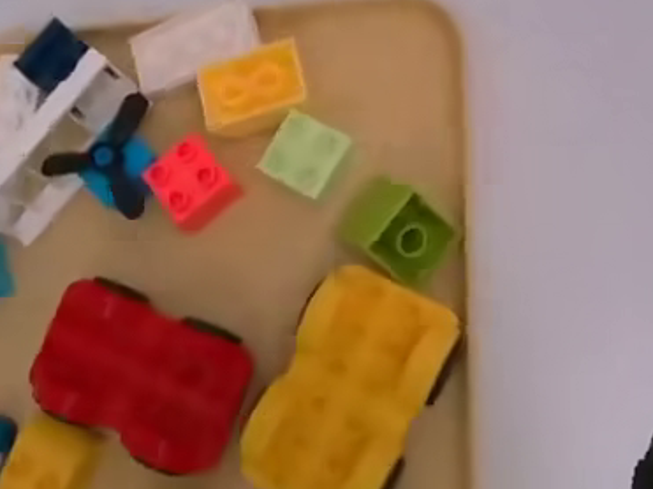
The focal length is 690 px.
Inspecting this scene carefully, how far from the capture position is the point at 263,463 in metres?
0.27

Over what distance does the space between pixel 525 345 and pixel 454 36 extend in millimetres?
141

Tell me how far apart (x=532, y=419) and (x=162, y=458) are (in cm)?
14.7

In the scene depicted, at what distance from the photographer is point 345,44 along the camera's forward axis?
325 mm

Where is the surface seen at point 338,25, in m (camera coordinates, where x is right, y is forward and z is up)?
(0.006, 0.328, 0.106)

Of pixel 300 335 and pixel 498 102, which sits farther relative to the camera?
pixel 498 102

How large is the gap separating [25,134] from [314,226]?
140 millimetres

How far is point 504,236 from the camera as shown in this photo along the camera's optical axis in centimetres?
29.3

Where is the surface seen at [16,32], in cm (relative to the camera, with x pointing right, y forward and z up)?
(-17.5, 37.5, 12.0)

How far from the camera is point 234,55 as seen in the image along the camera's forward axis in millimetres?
315

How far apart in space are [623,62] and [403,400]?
0.564ft

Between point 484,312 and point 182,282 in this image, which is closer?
point 484,312

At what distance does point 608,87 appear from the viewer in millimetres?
296

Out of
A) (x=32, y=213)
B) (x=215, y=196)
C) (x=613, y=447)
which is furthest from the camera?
(x=32, y=213)

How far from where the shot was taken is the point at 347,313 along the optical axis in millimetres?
271

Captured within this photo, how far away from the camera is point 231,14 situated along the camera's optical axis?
0.32 metres

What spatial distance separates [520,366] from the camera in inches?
11.05

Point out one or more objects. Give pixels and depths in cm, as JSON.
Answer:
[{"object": "tan tray", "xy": [395, 53], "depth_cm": 31.8}]
